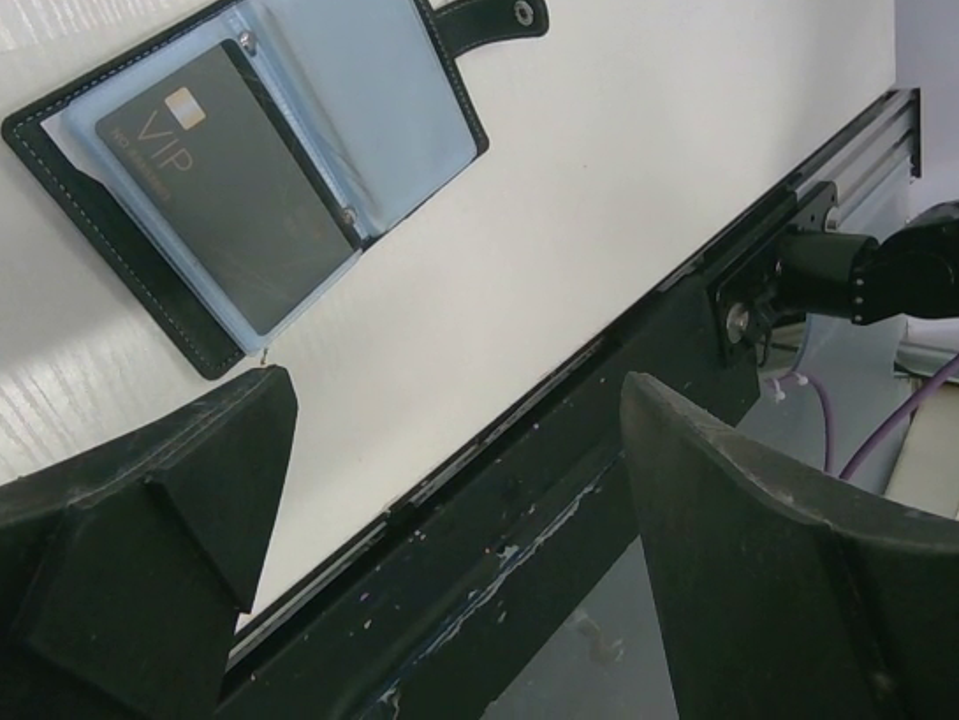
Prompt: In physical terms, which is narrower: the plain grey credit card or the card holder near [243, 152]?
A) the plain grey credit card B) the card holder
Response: A

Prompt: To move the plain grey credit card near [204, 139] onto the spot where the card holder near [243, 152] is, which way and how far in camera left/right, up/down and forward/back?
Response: 0.9 cm right / 0.2 cm down / 0.9 cm forward

